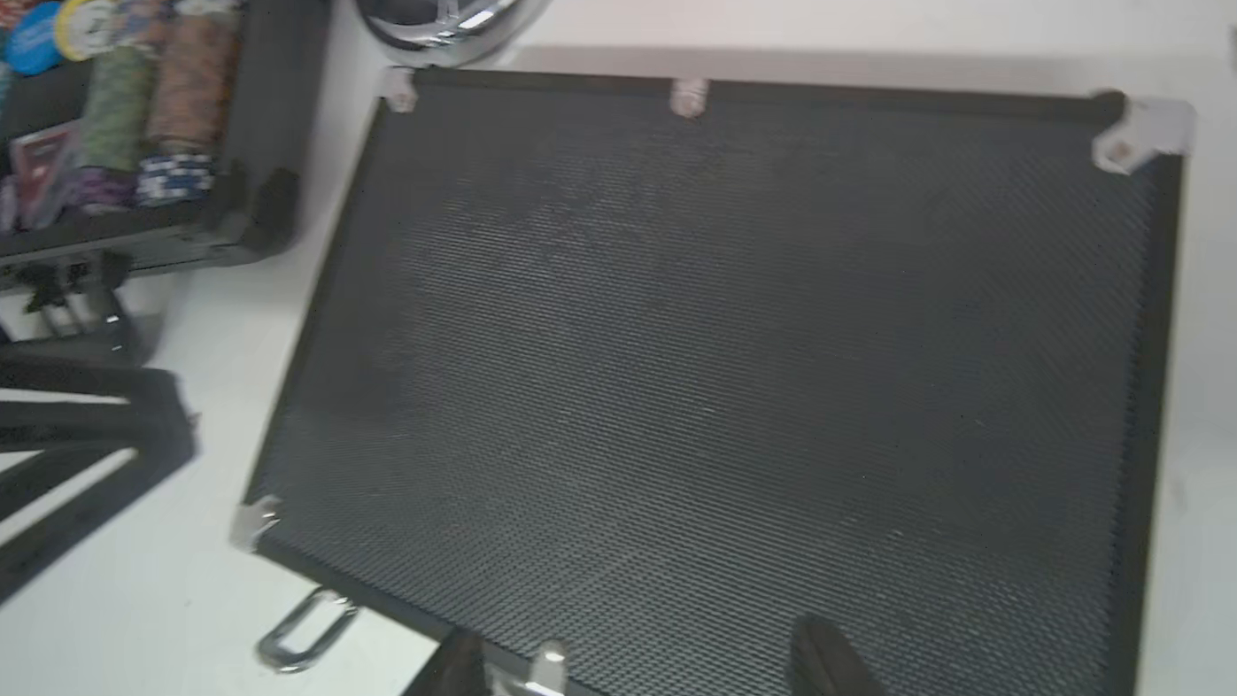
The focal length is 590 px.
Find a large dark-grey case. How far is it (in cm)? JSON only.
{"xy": [707, 377], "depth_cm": 21.1}
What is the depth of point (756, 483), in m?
0.196
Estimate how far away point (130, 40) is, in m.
0.371
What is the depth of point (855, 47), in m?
0.266
